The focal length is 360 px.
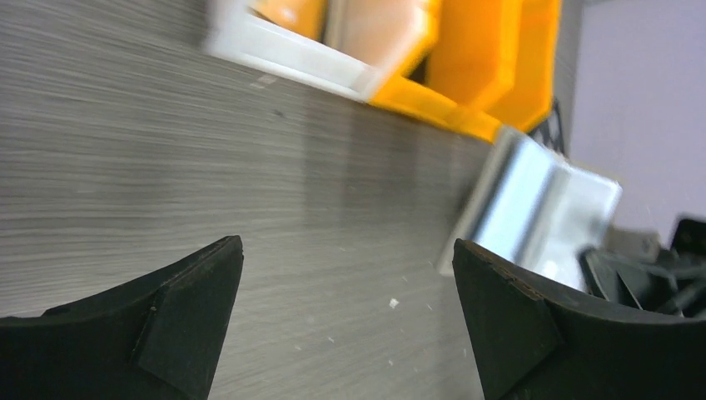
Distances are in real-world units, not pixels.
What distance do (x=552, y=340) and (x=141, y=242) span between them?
0.675ft

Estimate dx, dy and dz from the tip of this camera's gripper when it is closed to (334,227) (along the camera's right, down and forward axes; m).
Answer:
(-0.013, 0.004, 0.152)

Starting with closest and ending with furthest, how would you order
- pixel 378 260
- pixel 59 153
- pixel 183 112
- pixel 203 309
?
pixel 203 309 → pixel 59 153 → pixel 183 112 → pixel 378 260

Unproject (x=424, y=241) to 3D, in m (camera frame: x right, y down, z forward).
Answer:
(0.077, 0.044, 0.390)

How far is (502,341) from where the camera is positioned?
101mm

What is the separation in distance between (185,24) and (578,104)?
2.493ft

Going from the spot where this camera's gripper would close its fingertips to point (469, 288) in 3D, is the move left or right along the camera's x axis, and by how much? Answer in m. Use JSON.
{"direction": "right", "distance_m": 0.045}

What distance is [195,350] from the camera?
0.342 feet

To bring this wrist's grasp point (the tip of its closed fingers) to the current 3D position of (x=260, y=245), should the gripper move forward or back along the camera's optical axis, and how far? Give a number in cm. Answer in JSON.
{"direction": "forward", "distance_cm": 10.5}

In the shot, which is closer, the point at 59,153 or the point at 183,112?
the point at 59,153

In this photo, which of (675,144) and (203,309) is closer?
(203,309)

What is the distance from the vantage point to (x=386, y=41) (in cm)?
25.3

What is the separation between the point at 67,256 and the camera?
0.590 ft

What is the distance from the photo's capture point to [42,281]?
0.570 ft

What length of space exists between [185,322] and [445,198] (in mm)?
350

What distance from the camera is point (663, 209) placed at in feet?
2.048

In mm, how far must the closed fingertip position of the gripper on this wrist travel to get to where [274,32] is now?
128

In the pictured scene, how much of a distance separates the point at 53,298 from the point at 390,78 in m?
0.239

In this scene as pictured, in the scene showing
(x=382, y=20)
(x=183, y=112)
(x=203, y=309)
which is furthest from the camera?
(x=382, y=20)

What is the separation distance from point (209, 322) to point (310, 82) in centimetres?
17.2

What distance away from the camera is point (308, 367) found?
0.960 feet

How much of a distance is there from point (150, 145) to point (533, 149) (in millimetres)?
234

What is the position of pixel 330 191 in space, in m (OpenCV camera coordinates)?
(-0.018, -0.008, 0.295)

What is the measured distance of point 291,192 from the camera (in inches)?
10.59

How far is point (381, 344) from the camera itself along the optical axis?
355 mm

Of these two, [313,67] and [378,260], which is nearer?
[313,67]

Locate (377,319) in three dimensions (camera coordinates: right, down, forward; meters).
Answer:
(0.024, 0.115, 0.348)
